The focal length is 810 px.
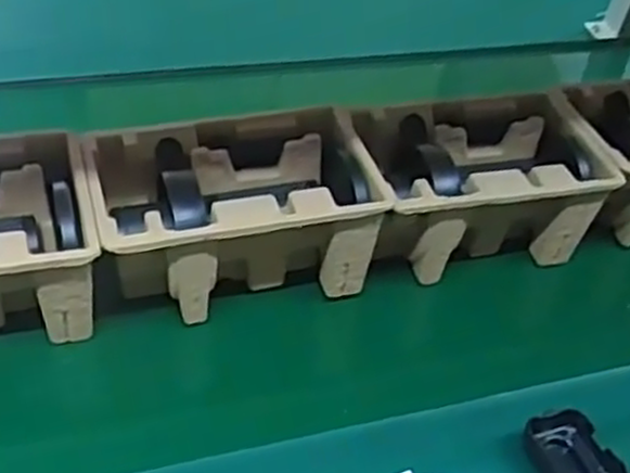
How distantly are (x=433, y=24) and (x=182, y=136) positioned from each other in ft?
2.496

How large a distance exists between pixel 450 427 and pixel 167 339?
0.243 meters

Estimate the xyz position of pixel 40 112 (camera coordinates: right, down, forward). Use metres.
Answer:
(-0.640, -0.285, 1.927)

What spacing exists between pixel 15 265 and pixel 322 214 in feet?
0.727

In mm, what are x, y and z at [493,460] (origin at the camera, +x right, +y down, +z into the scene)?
(137, 172, 607)

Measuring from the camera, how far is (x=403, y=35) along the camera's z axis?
4.488 ft

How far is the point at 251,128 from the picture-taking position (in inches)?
27.75

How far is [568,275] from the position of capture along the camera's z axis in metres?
0.810

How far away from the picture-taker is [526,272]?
2.585 feet

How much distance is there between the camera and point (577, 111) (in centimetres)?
79.6

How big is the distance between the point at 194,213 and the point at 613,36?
2.502 ft

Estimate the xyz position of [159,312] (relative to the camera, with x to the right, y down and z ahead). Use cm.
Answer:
(-12.9, 6.4, 66.9)

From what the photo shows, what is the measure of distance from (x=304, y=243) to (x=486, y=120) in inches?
8.89

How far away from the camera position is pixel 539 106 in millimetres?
786

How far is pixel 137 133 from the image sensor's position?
676 mm

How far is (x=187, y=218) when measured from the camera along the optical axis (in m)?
0.618

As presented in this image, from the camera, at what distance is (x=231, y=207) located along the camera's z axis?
0.615 meters
